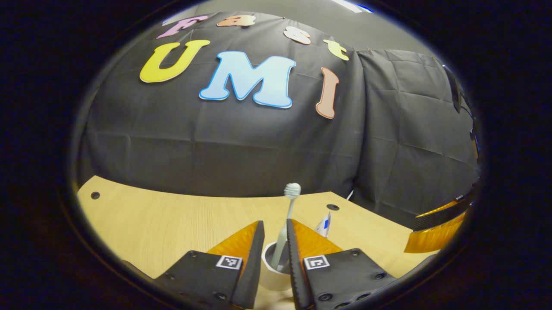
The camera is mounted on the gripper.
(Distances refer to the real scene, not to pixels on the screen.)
Query: How far does point x=324, y=98 sit from point x=294, y=141? No need to be exact.
Result: 33 centimetres
Query: For this photo, is point x=280, y=221 or point x=324, y=98 closer to the camera?
Result: Point x=280, y=221
Query: How much further from the camera does point x=304, y=75 appear to be than point x=201, y=216? No need to be exact.
Result: 24 centimetres
